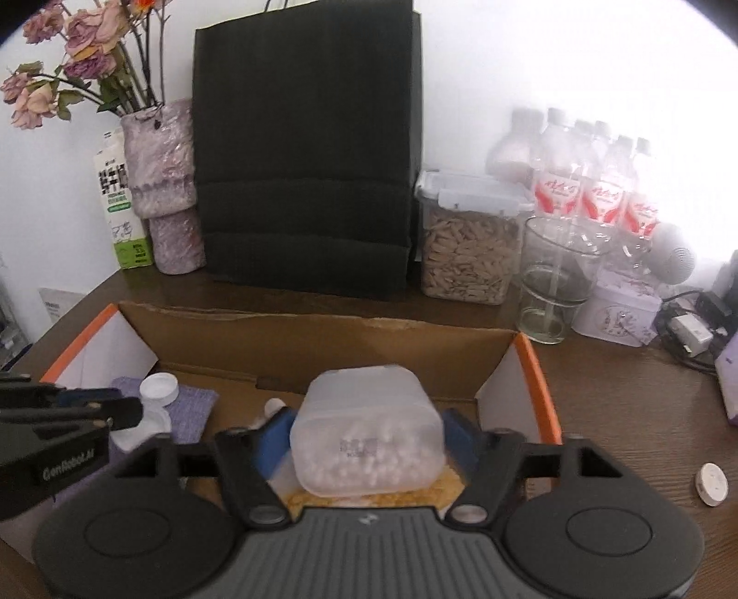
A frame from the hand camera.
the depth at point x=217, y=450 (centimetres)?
Looks like 8 cm.

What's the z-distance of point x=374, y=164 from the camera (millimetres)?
292 mm, roughly.

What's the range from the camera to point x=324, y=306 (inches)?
Close to 15 in.

